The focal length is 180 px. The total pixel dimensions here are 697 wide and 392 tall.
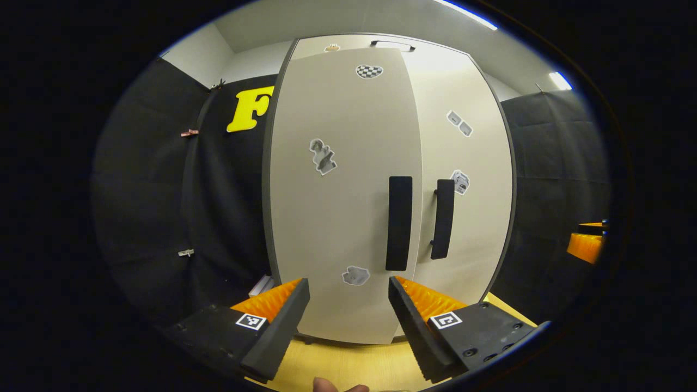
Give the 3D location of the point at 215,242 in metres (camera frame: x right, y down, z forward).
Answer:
(-0.713, 0.266, 0.715)

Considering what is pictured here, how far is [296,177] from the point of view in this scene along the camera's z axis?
254mm

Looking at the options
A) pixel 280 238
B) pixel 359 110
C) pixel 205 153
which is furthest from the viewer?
pixel 205 153

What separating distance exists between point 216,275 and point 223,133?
0.911 m

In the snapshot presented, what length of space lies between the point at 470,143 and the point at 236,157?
92.8 centimetres

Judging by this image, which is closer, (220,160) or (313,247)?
(313,247)

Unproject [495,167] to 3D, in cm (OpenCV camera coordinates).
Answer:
(30.0, -7.2, 25.3)

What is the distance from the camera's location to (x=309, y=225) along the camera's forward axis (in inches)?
10.12

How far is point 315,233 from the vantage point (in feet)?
0.840

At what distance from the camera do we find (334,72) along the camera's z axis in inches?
9.15

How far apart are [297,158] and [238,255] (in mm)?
826

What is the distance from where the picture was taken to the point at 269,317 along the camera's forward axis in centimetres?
7.4

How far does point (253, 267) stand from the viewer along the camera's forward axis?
775 millimetres

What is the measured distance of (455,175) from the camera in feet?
0.832

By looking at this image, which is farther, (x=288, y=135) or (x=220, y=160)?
(x=220, y=160)

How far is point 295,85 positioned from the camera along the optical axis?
0.248 m

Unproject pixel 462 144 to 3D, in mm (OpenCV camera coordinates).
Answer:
(205, -111, 249)

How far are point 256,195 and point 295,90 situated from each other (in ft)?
2.154

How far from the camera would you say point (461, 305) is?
7.4cm

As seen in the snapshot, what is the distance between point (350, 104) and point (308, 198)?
0.177 m

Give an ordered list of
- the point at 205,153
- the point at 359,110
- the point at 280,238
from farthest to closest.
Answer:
the point at 205,153 > the point at 280,238 > the point at 359,110

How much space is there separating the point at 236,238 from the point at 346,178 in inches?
32.05
